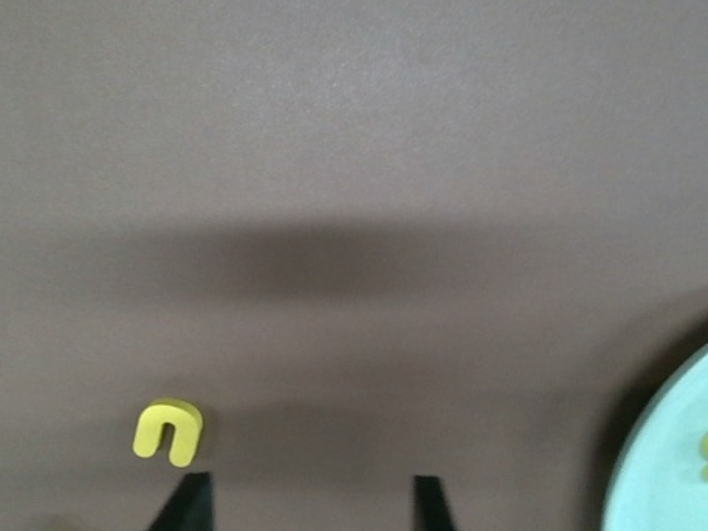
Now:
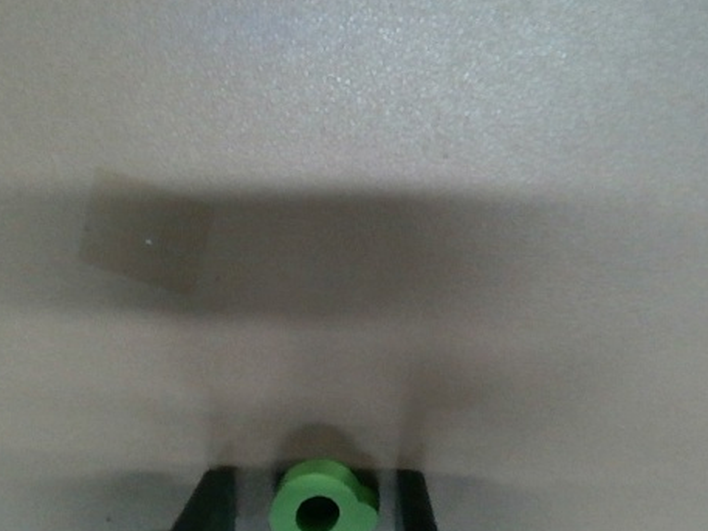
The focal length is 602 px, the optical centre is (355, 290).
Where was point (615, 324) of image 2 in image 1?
[203, 439]
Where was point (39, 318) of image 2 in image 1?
out of view
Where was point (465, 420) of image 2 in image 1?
[130, 503]
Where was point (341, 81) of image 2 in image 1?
[16, 322]
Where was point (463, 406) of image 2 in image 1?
[127, 495]
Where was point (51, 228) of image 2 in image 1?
out of view
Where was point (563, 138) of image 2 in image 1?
[148, 340]
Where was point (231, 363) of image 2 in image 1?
out of view
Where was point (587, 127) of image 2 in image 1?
[160, 333]
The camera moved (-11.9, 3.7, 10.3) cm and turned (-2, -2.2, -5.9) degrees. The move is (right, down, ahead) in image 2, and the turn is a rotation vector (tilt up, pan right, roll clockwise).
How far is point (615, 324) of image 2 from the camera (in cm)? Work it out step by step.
Match in image 1: (203, 439)
Lens distortion: small
With the camera's turn undone = (203, 439) rotated by (2, 2.2, 5.9) degrees = (215, 401)
Shift in x = 215 − 615 = -400 px
Pixels from centre = 215 − 355 = -140 px
Depth = (focal length × move right − pixels from centre × move ahead) ÷ shift = (602 × (-11.9) − (-140) × 10.3) ÷ (-400) = (-7163.8 − (-1442)) ÷ (-400) = -5721.8 ÷ (-400) = 14.3 cm
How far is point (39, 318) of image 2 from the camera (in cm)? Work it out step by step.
Match in image 1: out of view, so can't triangulate
Depth by eye ≈ 14.8 cm
